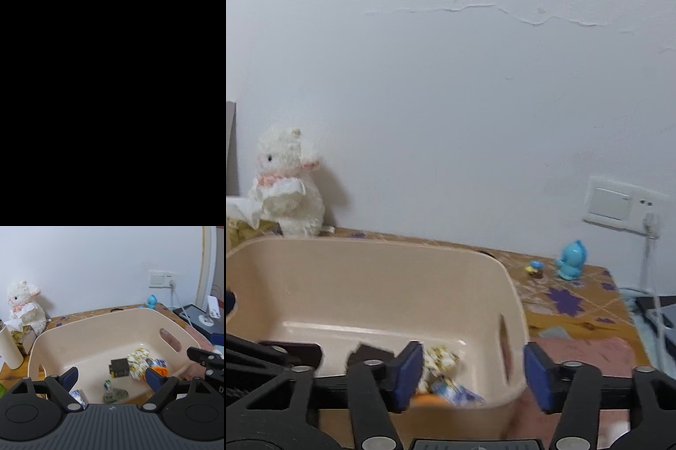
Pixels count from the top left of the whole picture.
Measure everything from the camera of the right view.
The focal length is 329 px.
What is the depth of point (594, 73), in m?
0.46
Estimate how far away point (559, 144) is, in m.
0.53
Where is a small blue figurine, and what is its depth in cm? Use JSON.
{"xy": [571, 262], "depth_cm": 54.4}
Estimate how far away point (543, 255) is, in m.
0.64
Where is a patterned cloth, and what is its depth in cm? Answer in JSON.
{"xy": [568, 303], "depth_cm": 49.6}
